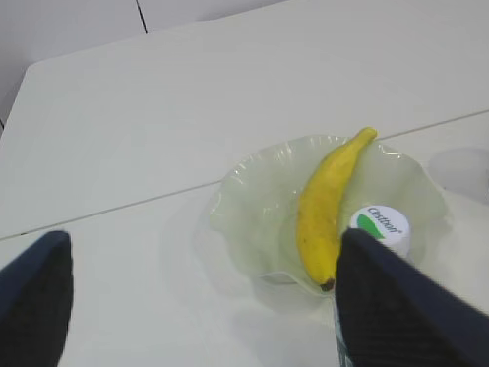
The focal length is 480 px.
How much approach distance remains between the fingertips and the plate @ (258, 206) in cm?
37.1 cm.
Quick one: depth of the banana @ (324, 210) in cm?
47.3 cm.
How far to the side of the end effector does the banana @ (324, 210) lie in cm?
12.2 cm right.
How far sideways must you move the gripper to be aligned with the plate @ (258, 206) in cm?
6.6 cm right.
